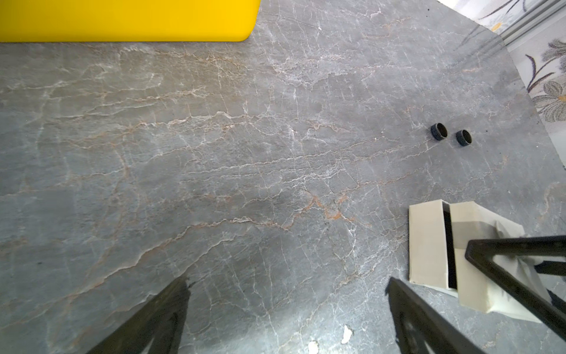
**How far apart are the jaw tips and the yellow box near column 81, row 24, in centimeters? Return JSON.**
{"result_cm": 19.4}

